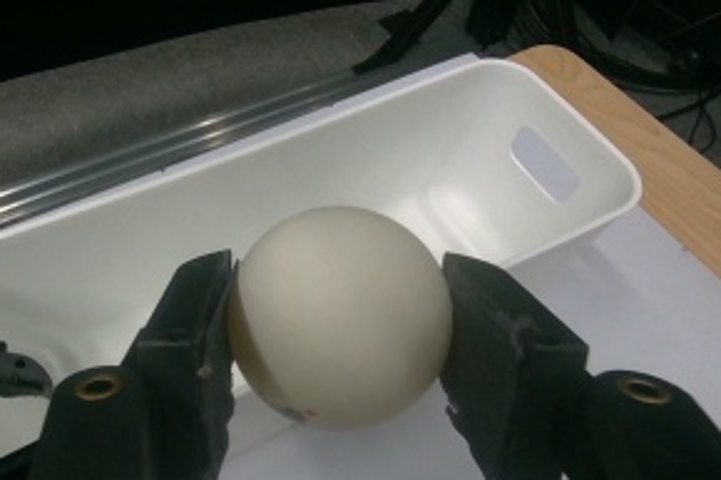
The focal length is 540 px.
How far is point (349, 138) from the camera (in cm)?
25.3
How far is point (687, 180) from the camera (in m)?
0.37
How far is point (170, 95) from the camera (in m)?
1.36
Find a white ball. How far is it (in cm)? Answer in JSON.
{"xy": [339, 302], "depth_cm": 8.5}
